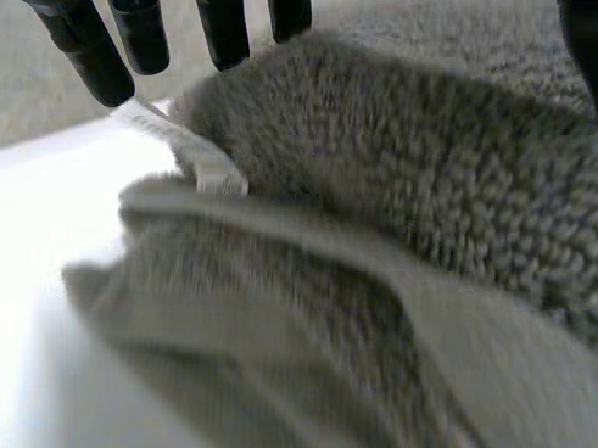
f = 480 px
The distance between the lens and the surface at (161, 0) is 61.4 cm.
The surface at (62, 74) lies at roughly 57.3 cm from the camera.
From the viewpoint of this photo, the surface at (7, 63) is 53.9 cm away.
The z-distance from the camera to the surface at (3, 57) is 53.5 cm.
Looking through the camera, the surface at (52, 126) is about 58.0 cm away.
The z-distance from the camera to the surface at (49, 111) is 57.6 cm.
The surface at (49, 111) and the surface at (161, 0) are 20.1 cm apart.
